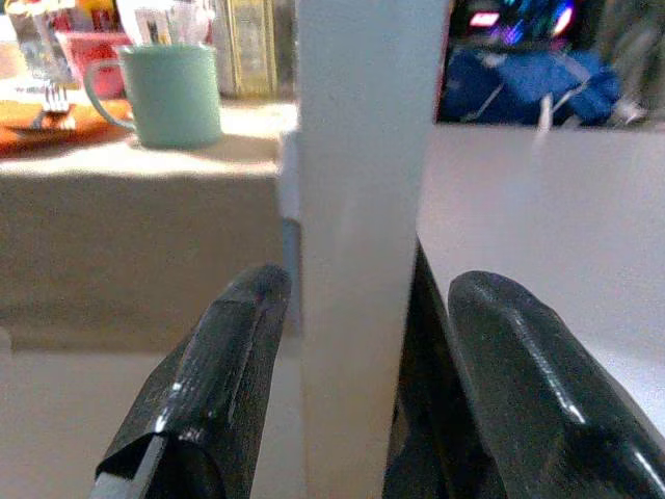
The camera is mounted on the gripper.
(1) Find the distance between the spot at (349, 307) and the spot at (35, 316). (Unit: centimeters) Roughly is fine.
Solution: 26 cm
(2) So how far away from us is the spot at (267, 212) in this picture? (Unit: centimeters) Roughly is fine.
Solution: 31 cm
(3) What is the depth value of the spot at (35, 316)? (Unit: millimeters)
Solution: 348 mm
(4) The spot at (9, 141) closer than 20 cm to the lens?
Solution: no
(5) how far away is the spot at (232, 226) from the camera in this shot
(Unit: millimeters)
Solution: 311 mm
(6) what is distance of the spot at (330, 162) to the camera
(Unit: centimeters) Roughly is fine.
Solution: 29 cm
